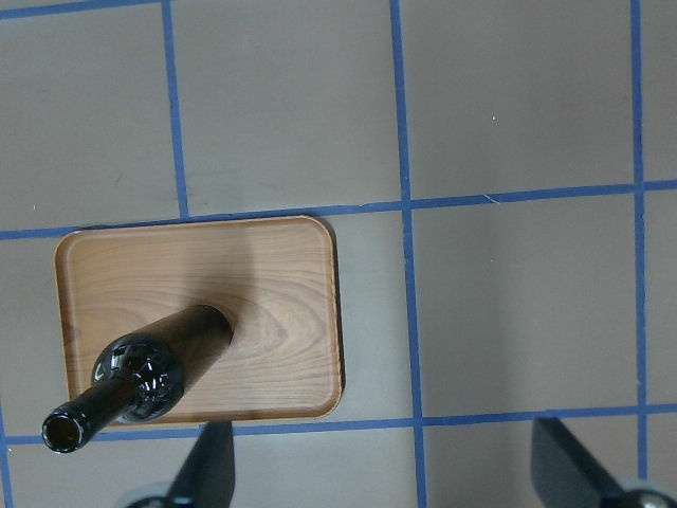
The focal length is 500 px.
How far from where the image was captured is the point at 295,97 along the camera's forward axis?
20.54 inches

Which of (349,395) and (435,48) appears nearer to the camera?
(435,48)

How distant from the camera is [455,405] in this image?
0.541 metres

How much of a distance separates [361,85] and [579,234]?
10.89 inches

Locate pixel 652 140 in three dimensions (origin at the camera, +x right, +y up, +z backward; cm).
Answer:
(31.3, 11.6, -50.7)

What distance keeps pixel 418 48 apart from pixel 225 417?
449 millimetres

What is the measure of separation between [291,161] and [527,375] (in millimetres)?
343

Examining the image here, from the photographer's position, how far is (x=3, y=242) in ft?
1.808

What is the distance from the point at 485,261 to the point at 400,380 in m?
0.158

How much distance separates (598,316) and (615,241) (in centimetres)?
8.1

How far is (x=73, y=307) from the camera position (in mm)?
550

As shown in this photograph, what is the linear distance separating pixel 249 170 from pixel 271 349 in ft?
0.643

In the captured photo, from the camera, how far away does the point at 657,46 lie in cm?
49.8

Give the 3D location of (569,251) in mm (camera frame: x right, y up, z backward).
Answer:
(234, 2, -521)

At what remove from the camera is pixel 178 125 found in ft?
1.741

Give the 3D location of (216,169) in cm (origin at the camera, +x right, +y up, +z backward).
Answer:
(-14.1, 9.0, -53.3)

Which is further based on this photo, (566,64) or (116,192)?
(116,192)

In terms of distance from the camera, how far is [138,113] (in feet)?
1.743

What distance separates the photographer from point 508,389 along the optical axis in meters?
0.537

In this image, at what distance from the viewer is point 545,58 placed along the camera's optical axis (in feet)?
1.657

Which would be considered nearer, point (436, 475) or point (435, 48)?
point (435, 48)
